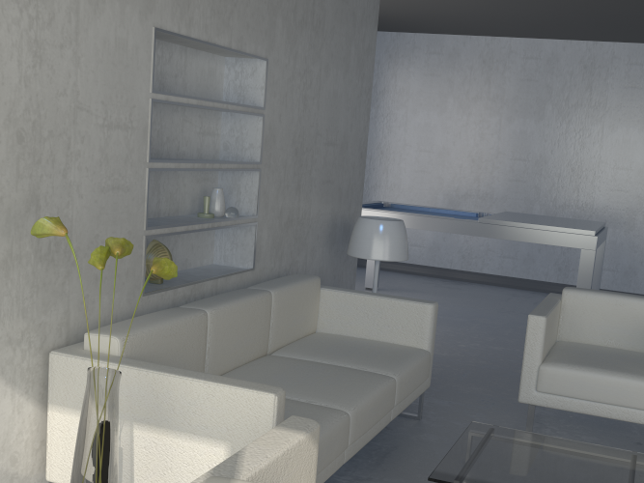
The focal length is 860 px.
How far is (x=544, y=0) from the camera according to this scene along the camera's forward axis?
21.1 ft

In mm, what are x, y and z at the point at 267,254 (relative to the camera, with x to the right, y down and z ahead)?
(-266, 66, 4261)

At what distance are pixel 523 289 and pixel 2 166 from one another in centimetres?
687

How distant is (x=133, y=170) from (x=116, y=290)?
434 mm

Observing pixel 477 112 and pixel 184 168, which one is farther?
pixel 477 112

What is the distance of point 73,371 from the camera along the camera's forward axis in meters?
2.73

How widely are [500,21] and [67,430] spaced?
6.01 meters

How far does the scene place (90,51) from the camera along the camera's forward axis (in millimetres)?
2846

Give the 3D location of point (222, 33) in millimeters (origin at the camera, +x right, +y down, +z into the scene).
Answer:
(-407, -855, 3612)

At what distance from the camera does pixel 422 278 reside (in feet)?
29.2

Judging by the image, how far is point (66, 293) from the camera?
9.37 ft

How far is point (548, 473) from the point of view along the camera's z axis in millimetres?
3075

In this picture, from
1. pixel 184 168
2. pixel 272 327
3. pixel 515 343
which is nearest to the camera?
pixel 184 168

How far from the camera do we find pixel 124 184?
10.1ft

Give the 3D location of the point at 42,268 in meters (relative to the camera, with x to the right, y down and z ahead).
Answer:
(-0.87, 0.09, 2.74)

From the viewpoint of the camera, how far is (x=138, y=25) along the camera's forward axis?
3.07 meters

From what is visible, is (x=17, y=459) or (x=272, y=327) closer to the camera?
(x=17, y=459)

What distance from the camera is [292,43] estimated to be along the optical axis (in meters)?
4.24

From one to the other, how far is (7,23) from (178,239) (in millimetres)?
1523

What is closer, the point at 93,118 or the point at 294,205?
the point at 93,118

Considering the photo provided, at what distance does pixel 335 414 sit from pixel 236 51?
164cm

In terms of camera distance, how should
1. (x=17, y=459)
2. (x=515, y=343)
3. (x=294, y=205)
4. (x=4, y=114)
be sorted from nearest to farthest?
1. (x=4, y=114)
2. (x=17, y=459)
3. (x=294, y=205)
4. (x=515, y=343)

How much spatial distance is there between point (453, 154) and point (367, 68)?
3758mm
